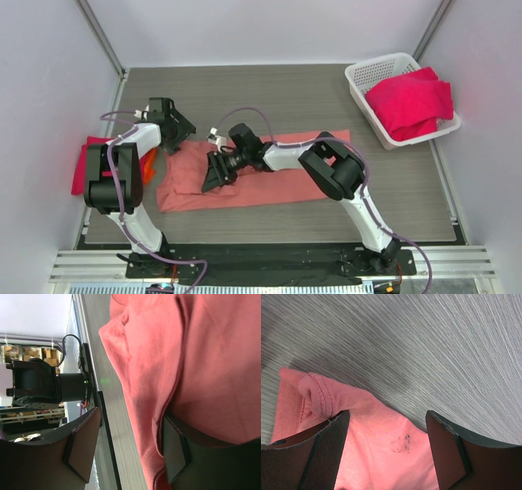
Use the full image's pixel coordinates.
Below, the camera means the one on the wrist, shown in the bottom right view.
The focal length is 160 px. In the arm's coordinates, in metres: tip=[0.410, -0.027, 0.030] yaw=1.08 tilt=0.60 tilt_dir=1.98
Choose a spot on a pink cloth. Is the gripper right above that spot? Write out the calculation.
Pink cloth: pixel (383, 458)
Going straight down, the gripper lands at: (382, 405)
Error right in the image ≈ 0.002 m
Error up in the image ≈ -0.074 m
Image right, in the arm's axes = (cos(yaw), sin(yaw)) = (cos(1.08), sin(1.08)) = (0.471, 0.882)
Image up, in the arm's axes = (-sin(yaw), cos(yaw)) = (-0.882, 0.471)
Move = error right · image right + error up · image up = 0.002 · (0.471, 0.882) + (-0.074) · (-0.882, 0.471) = (0.066, -0.033) m
Target = tip + move = (0.410, -0.027) + (0.066, -0.033) = (0.476, -0.060) m
Distance to move = √(0.066² + (-0.033)²) = 0.074 m
Lined up (within 0.02 m)? 0.074 ≥ 0.02, so no
